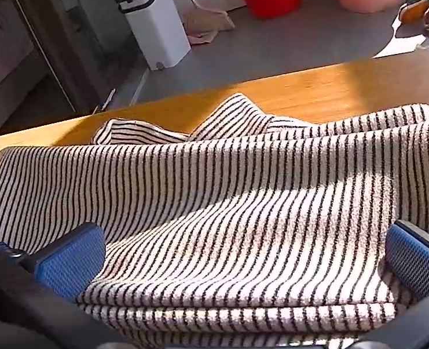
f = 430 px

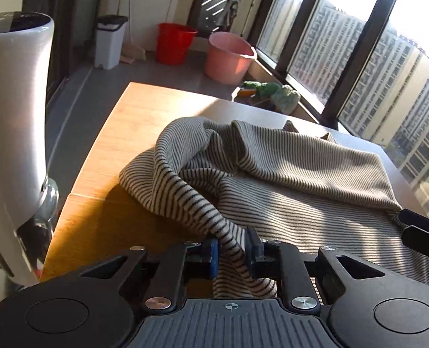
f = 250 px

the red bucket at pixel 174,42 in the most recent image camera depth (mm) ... 1798
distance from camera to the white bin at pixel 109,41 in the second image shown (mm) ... 1437
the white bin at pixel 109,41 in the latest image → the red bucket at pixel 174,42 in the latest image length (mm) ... 561
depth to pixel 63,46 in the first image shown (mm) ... 1477
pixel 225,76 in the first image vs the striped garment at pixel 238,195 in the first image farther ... pixel 225,76 in the first image
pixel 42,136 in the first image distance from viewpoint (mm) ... 394
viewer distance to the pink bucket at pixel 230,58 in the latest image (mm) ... 1746
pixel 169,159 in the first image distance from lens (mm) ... 187
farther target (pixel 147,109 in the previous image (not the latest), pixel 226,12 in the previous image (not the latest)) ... pixel 226,12 in the previous image (not the latest)
